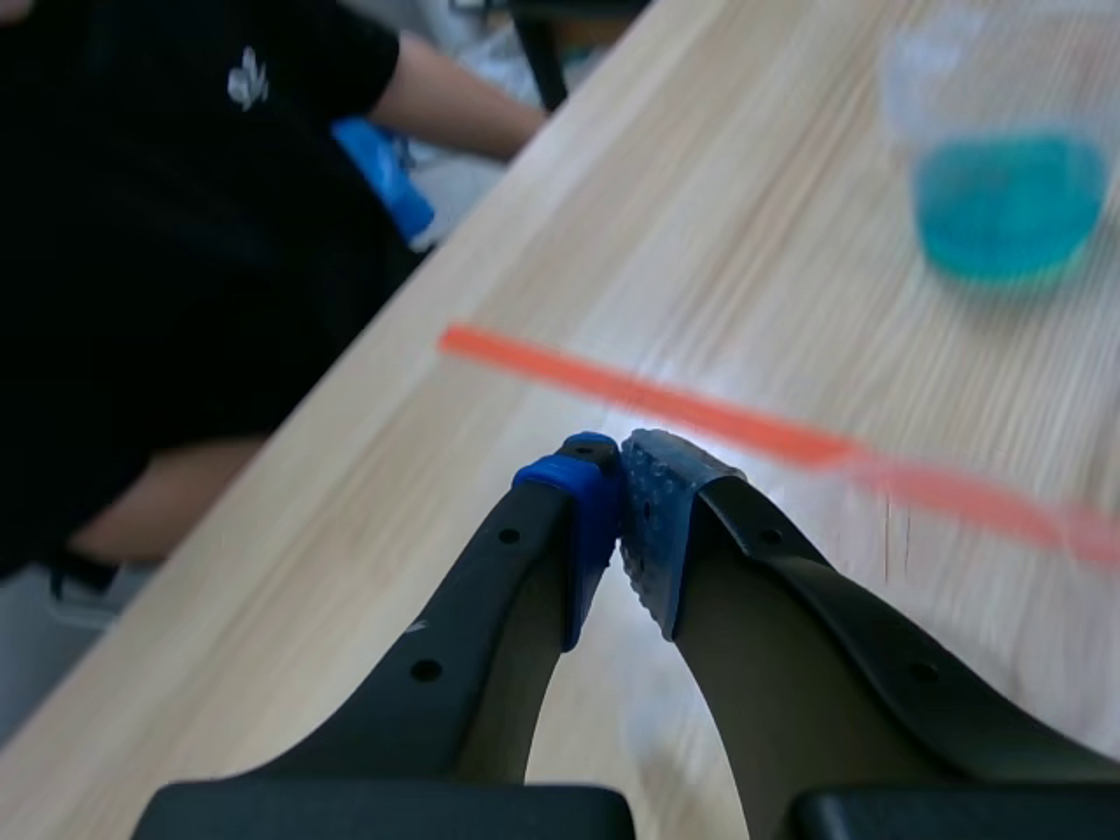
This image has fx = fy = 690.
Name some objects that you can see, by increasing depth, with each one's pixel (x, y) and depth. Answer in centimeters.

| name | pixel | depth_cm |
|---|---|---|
| orange plastic strip | [1089, 536] | 24.9 |
| clear plastic cup | [1007, 119] | 33.8 |

